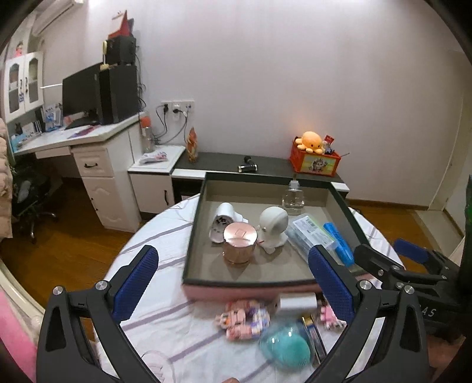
Along the camera's viewing axis, the copper tin is 0.24 m out.
For the copper tin, the width is 0.04 m.
The longest visible dimension of the copper tin is 0.06 m.
